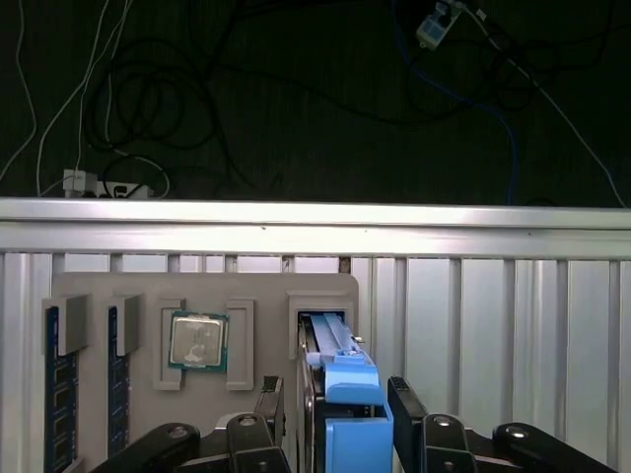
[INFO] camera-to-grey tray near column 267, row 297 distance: 27 cm
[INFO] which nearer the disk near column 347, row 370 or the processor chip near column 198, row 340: The disk
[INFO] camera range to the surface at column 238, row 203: 27 cm
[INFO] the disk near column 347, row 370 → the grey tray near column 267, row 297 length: 15 cm
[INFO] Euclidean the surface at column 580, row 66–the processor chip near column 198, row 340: 135 cm
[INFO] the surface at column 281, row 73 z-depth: 109 cm
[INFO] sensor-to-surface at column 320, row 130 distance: 110 cm
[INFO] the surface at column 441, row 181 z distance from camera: 112 cm
